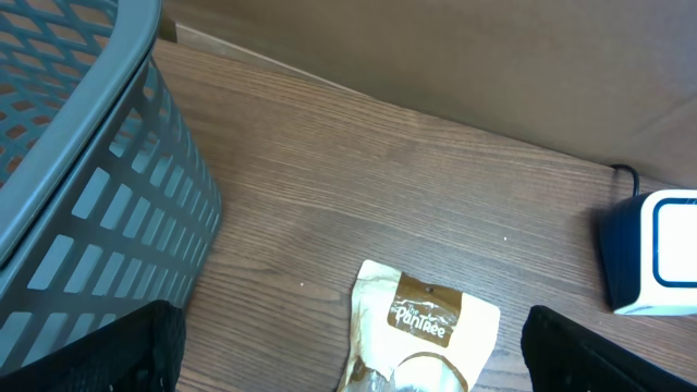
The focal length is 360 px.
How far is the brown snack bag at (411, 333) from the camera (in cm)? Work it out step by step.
True span ≈ 14.8 cm
Endpoints: (351, 325), (493, 346)
Span in pixels = √((493 - 351)² + (346 - 325)²) = 144 px
Depth = focal length × true span / span in pixels = 360 × 14.8 / 144 = 37.0 cm
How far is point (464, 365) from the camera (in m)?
0.35
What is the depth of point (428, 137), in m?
0.46
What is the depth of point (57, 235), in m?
0.16
